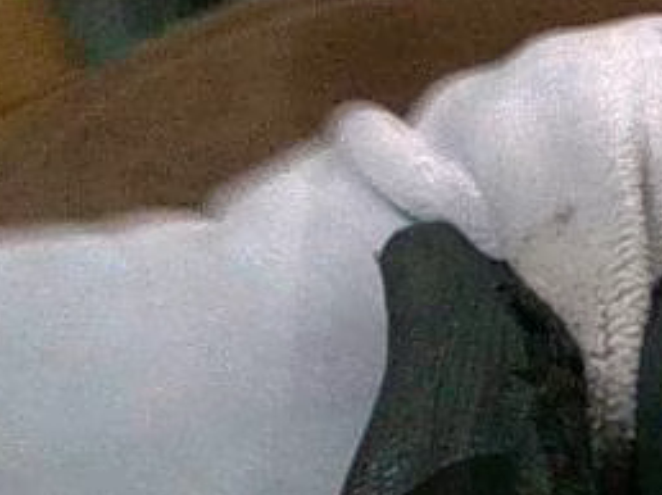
From this vantage point, how far off is the spot at pixel (8,409)? Report lengths in centimeters. No need to be exact. Write numbers in words.
Thirteen centimetres.
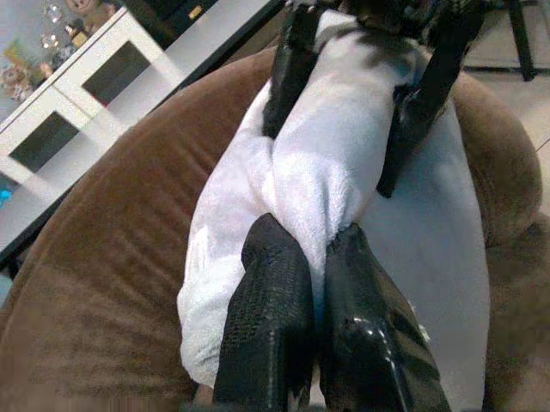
From this vantage point, how far off is the spot at pixel (171,191)? Report lengths in centimeters. No need to be exact. Write numbers in words.
Fifty-eight centimetres.
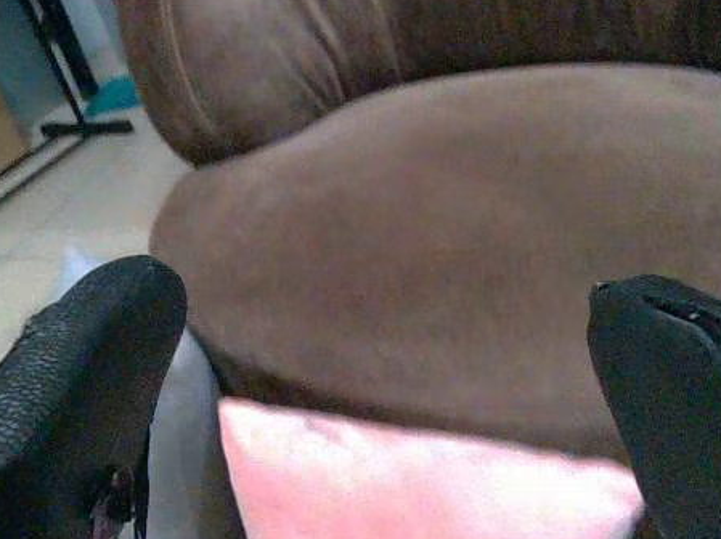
From this vantage point, how far off is the spot at pixel (146,29)? Report lengths in centimeters. No need to be exact. Write numbers in words.
Sixty-seven centimetres.
